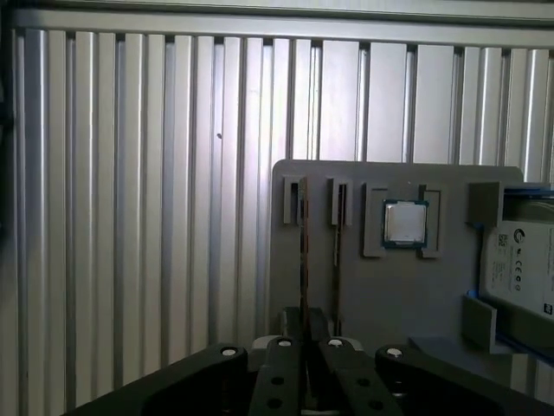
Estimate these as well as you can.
Is the spot at <533, 228> farther from the camera than the square silver chip @ <404, 223>, or is it the other way around? Answer in a sentence. -> The square silver chip @ <404, 223> is the more distant one.
Estimate the camera's range to the spot at <158, 233>. Tell me briefly. -> Approximately 28 cm.
Determine whether the spot at <371, 91> is located at a distance greater than 50 cm from the camera. Reply YES or NO. -> NO
From this vantage point, how far off is the spot at <122, 331>? Tell me briefly. -> About 29 cm.
is the camera less than 10 cm away from the spot at <169, 175>
Reply YES or NO. -> NO
Please tell me the depth of the spot at <303, 191> as seen from the camera. Tell me briefly. -> Depth: 26 cm.
Length of the straight line joining the square silver chip @ <404, 223> and the spot at <371, 91>? Tell me briefly. -> 11 cm
I'd like the distance from the camera to the spot at <377, 237>. Tell me briefly. -> Roughly 27 cm.
